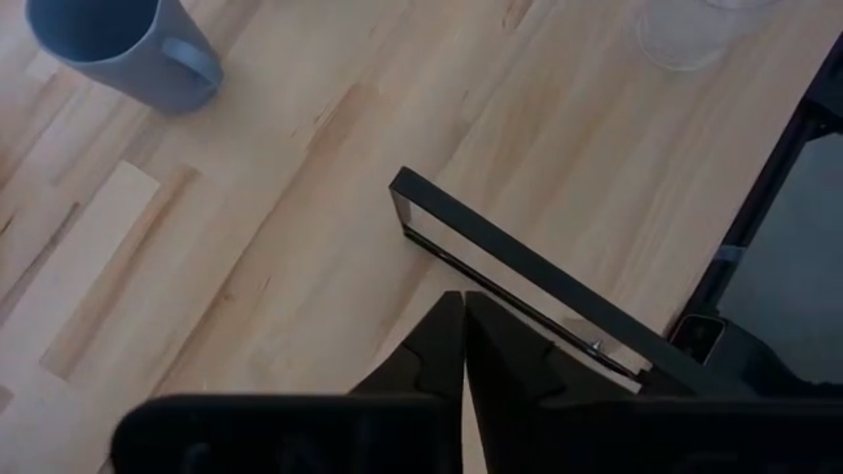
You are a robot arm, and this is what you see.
**Which way is the grey-blue mug from the hand, and how far along each of the hand's axes, in cm?**
18.8 cm left; 7.3 cm up; 21.9 cm forward

